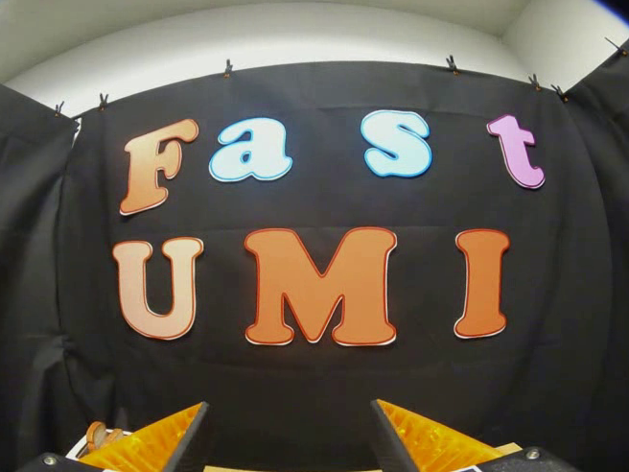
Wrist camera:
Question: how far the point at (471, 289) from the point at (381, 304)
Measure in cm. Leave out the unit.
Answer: 22.9

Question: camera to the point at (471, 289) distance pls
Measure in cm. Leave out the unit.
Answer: 67.9

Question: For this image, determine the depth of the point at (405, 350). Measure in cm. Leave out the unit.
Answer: 66.6

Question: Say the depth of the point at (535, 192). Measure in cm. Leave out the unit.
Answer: 71.0

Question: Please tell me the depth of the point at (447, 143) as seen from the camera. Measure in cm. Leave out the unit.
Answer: 76.6

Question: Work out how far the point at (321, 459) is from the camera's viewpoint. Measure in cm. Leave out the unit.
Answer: 61.3

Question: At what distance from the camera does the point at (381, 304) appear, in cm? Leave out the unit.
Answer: 69.0

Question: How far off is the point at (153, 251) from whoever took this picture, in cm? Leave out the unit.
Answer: 78.0

